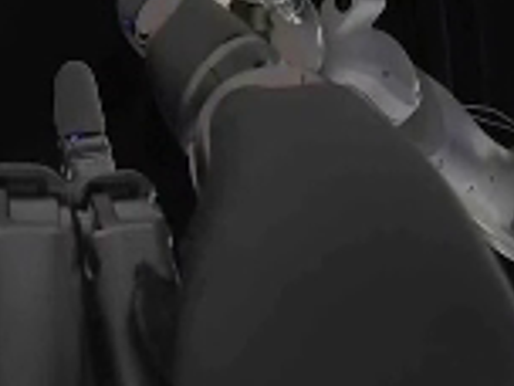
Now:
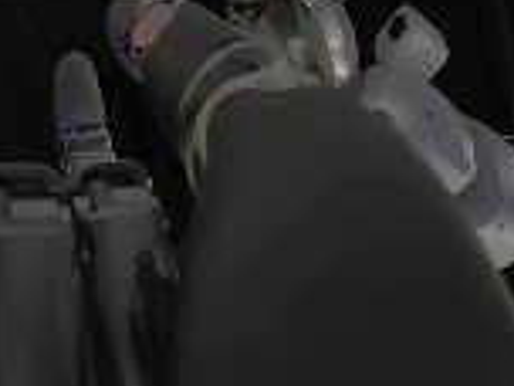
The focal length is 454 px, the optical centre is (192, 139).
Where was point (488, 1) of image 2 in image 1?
[427, 9]
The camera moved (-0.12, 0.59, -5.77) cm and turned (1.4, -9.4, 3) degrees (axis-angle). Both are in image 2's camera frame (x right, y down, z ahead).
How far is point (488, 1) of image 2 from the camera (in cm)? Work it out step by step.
Same point in image 1: (427, 9)
Lens distortion: too large to triangulate
Depth ≈ 129.8 cm
